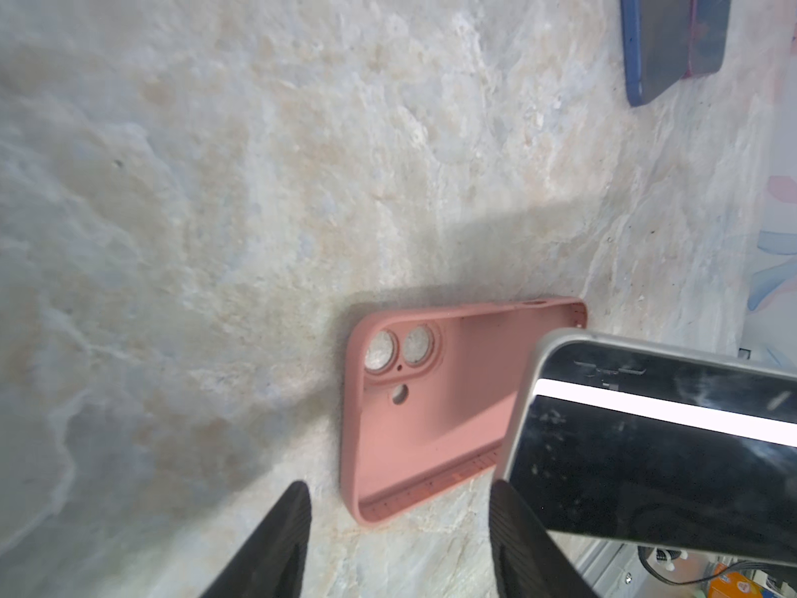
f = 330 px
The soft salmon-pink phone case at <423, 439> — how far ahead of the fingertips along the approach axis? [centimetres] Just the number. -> 4.2
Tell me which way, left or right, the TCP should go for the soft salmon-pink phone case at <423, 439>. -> right
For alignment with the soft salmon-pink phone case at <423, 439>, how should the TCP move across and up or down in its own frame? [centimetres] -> 1.1 to the right / 2.2 down
